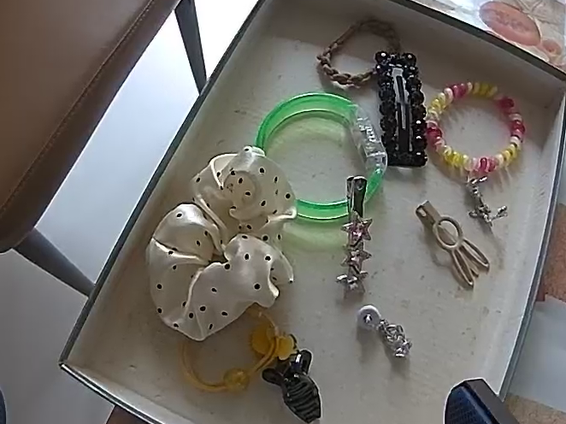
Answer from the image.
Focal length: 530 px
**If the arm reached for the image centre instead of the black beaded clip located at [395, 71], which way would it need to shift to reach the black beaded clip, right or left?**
right

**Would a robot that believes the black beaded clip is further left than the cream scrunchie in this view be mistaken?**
yes

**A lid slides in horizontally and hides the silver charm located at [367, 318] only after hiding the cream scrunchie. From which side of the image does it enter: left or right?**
left

